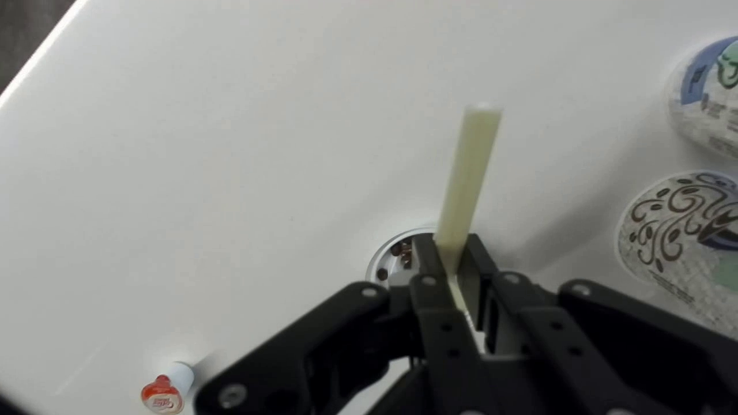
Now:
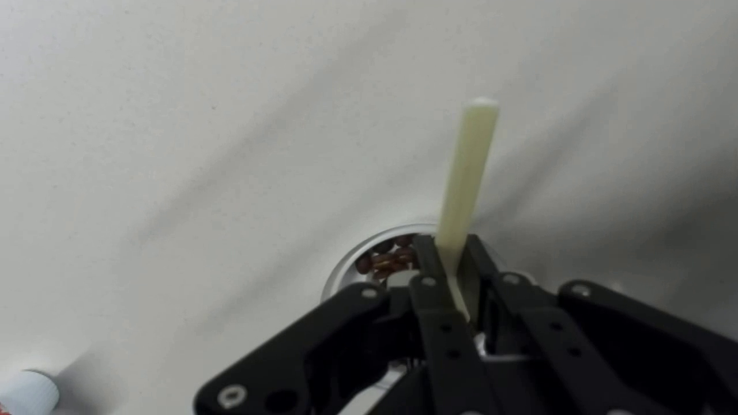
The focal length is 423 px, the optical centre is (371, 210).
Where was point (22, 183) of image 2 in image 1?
[185, 251]
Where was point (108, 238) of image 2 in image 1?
[229, 282]
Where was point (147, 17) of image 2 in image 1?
[259, 168]
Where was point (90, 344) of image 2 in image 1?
[214, 342]
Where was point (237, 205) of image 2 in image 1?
[304, 266]
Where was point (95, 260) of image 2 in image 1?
[221, 294]
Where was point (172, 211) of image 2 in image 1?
[266, 268]
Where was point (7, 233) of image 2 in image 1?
[174, 278]
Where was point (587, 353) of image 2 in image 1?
on the gripper
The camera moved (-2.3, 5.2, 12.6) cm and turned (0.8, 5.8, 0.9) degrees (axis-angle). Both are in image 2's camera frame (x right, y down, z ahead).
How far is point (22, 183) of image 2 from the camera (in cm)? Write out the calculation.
In image 1: (185, 251)
Lens distortion: small
Corrected for the turn = (185, 251) rotated by (-0.8, -5.8, -0.9) degrees = (132, 263)
Disparity in x = 132 - 22 = 110 px
Pixels from centre = 132 - 371 = -239 px
Depth = (focal length * move right - pixels from centre * move ahead) / disparity = (423 * (-2.3) - (-239) * 12.6) / 110 = (-972.9 - (-3011.4)) / 110 = 2038.5 / 110 = 18.5 cm
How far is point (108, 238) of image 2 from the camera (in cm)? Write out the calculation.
In image 1: (229, 282)
Lens distortion: small
Corrected for the turn = (229, 282) rotated by (-0.8, -5.8, -0.9) degrees = (180, 294)
Disparity in x = 180 - 108 = 72 px
Pixels from centre = 180 - 371 = -191 px
Depth = (focal length * move right - pixels from centre * move ahead) / disparity = (423 * (-2.3) - (-191) * 12.6) / 72 = (-972.9 - (-2406.6)) / 72 = 1433.7 / 72 = 19.9 cm
